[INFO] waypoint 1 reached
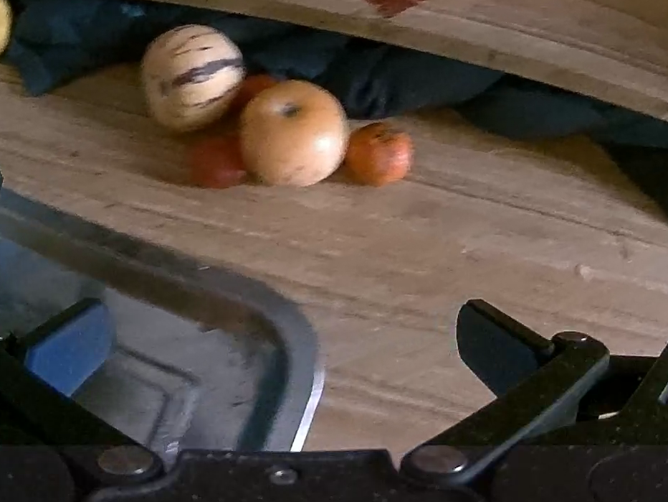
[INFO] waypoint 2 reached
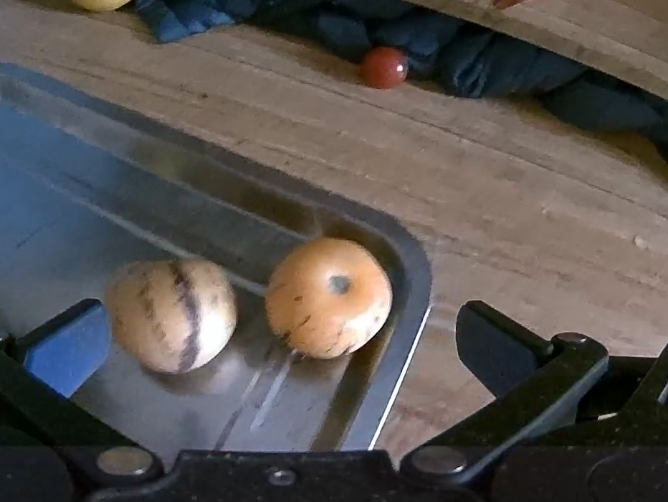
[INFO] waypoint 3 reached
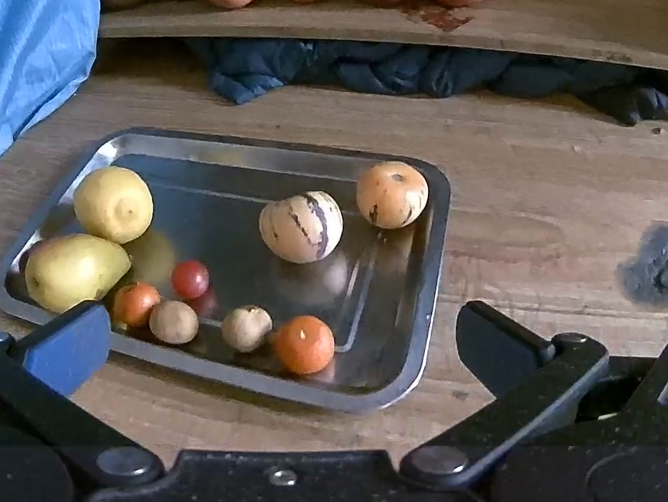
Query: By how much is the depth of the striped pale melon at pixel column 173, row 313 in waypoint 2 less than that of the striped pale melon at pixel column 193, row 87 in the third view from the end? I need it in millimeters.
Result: 52
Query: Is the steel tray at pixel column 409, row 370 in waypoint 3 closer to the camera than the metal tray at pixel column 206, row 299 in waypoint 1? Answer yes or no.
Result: No
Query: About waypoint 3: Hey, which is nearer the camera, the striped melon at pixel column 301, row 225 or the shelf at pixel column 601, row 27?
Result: striped melon
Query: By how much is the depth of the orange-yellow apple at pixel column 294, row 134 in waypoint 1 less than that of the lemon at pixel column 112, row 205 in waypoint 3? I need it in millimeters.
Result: 134
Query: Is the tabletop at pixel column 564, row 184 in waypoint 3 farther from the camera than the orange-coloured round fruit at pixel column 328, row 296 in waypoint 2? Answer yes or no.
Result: Yes
